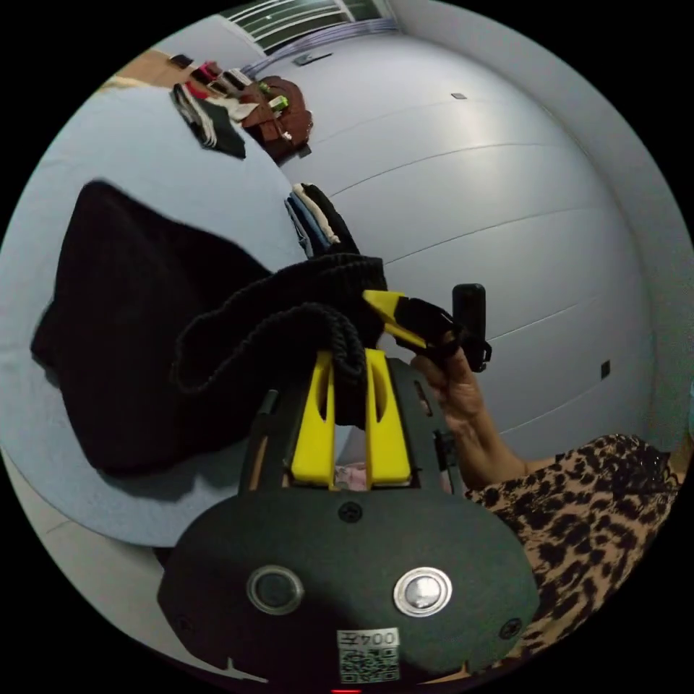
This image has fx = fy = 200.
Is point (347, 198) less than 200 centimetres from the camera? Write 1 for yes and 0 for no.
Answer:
1
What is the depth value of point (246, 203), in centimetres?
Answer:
Point (246, 203) sits about 49.3 centimetres away.
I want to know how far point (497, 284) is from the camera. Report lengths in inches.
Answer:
It's roughly 38.4 inches from the lens.
